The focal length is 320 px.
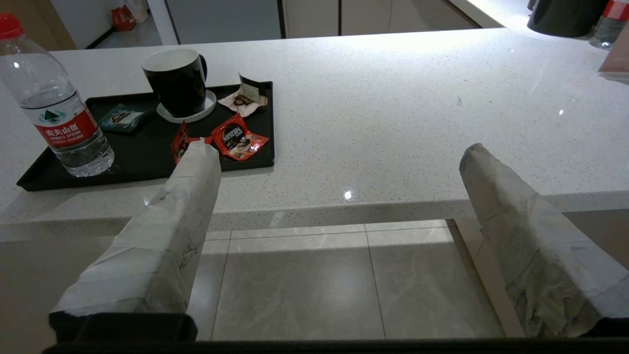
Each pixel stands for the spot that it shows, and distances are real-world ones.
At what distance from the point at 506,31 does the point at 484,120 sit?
43.9cm

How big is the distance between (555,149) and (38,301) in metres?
1.37

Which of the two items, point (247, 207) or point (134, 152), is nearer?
point (247, 207)

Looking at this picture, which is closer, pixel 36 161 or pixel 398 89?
pixel 36 161

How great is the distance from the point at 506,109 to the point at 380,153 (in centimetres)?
25.5

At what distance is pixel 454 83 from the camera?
605 millimetres

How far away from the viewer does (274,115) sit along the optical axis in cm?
55.0

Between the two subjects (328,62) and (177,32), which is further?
(177,32)

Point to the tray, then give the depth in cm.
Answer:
(59, 172), 45.7 cm

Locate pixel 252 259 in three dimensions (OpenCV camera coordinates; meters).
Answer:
(-0.271, 0.344, 1.329)

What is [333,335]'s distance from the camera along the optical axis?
3.600 feet

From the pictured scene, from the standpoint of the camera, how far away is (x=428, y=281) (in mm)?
1231

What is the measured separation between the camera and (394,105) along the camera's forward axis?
0.55m

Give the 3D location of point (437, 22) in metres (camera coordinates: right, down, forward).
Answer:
(0.514, -0.659, 1.338)

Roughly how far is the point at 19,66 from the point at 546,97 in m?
0.77

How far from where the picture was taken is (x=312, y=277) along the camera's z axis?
49.77 inches

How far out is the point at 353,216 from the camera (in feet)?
1.31

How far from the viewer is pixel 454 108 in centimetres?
54.1
